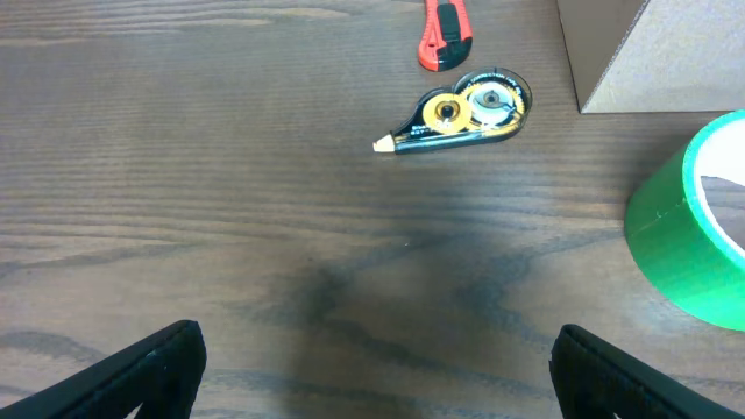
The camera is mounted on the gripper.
Figure out whether the red utility knife lies left or right of the hand.
Answer: right
how far do I still have to push forward to be even with the red utility knife
In cm, please. Digits only.
Answer: 22
